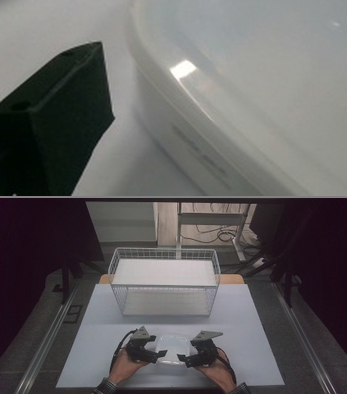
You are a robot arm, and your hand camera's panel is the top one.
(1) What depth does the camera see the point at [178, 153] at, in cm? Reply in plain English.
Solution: The point at [178, 153] appears at a camera distance of 14.7cm.
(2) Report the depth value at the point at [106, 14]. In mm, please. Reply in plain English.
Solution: The camera is separated from the point at [106, 14] by 185mm.
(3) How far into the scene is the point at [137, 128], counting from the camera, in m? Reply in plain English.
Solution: The z-distance from the camera to the point at [137, 128] is 0.156m.
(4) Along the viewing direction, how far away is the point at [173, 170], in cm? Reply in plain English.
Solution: The camera sees the point at [173, 170] at a depth of 14.9cm.
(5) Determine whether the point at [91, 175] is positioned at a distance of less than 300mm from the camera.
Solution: Yes.
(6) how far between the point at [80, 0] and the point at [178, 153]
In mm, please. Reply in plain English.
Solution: Straight-line distance, the point at [80, 0] to the point at [178, 153]: 101mm.
